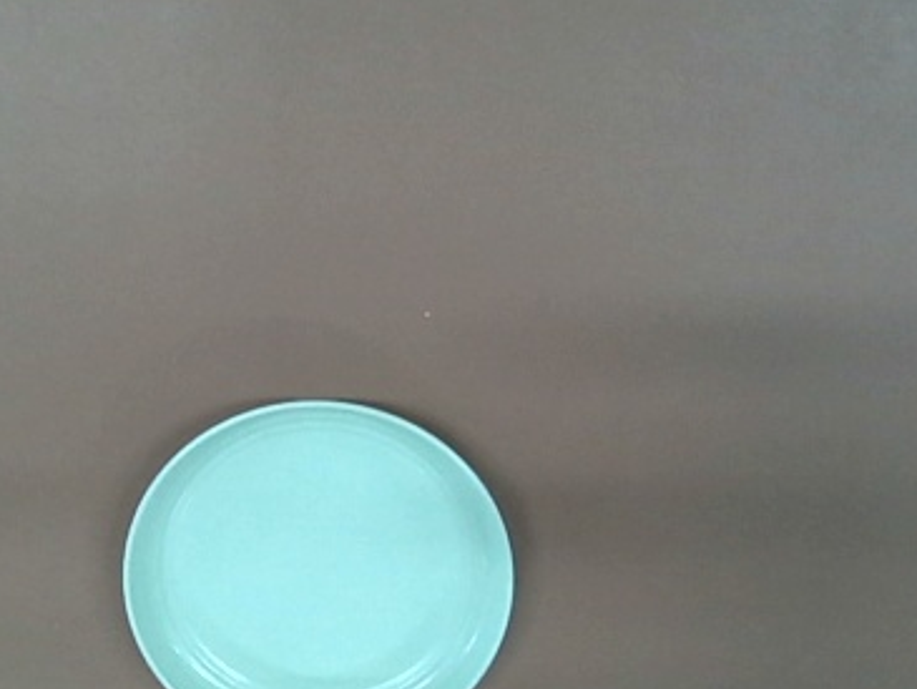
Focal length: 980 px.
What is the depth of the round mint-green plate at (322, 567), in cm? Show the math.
True size ~ 19.8 cm
Edge pixels: (124, 578), (511, 578)
Size in pixels = 511 - 124 = 387 px
Depth = focal length * true size / size in pixels = 980 * 19.8 / 387 = 50.1 cm
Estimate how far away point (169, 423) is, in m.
0.499
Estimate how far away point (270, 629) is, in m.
0.525
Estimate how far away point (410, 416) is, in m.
0.495
